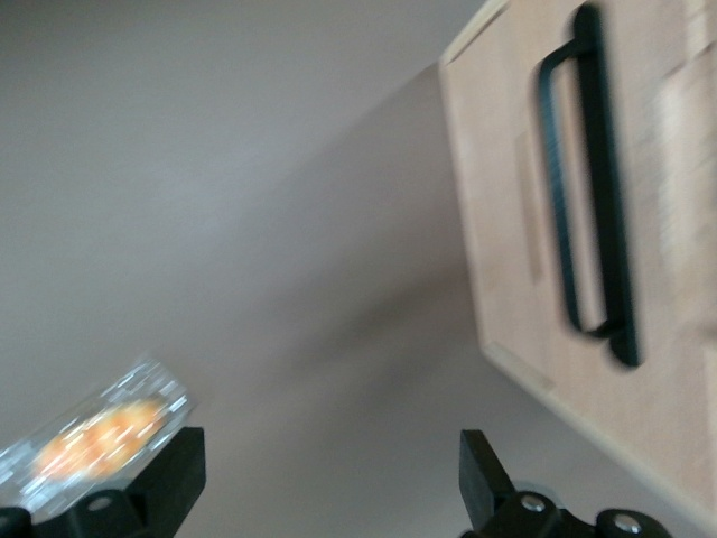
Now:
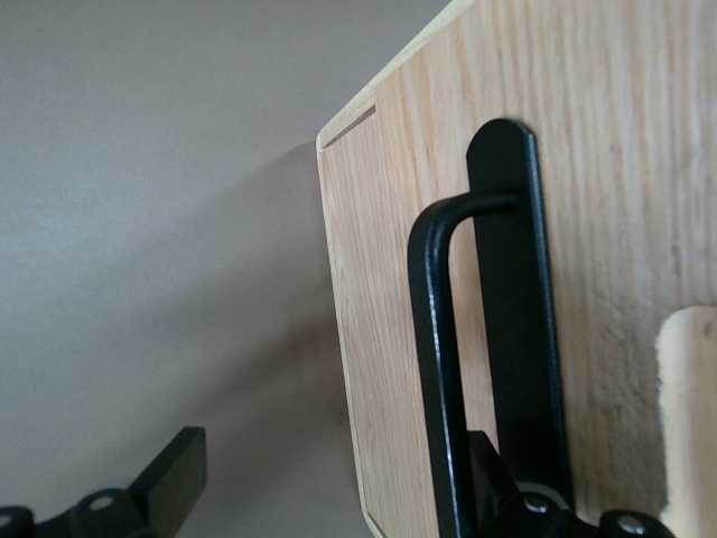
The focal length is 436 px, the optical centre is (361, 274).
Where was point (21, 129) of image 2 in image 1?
[247, 63]
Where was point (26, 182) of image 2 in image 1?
[251, 98]
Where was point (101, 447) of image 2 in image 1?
[300, 278]
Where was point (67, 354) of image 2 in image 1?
[279, 214]
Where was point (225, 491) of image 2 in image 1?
[379, 317]
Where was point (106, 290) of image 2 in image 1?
[300, 171]
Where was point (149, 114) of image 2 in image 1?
[322, 43]
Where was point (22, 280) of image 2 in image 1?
[252, 165]
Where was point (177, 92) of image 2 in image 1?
[340, 24]
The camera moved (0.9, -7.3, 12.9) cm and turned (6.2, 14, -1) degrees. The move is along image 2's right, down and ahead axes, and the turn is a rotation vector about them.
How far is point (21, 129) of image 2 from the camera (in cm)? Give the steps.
In image 1: (247, 63)
Lens distortion: small
With the camera's turn undone = (247, 63) rotated by (-6.2, -14, 1) degrees = (135, 98)
Disparity in x = 135 - 21 = 114 px
Pixels from centre = 135 - 361 = -226 px
Depth = (focal length * move right - pixels from centre * move ahead) / disparity = (436 * 0.9 - (-226) * 12.9) / 114 = (392.4 - (-2915.4)) / 114 = 3307.8 / 114 = 29.0 cm
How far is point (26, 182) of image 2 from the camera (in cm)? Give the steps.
In image 1: (251, 98)
Lens distortion: small
With the camera's turn undone = (251, 98) rotated by (-6.2, -14, 1) degrees = (138, 134)
Disparity in x = 138 - 26 = 112 px
Pixels from centre = 138 - 361 = -223 px
Depth = (focal length * move right - pixels from centre * move ahead) / disparity = (436 * 0.9 - (-223) * 12.9) / 112 = (392.4 - (-2876.7)) / 112 = 3269.1 / 112 = 29.2 cm
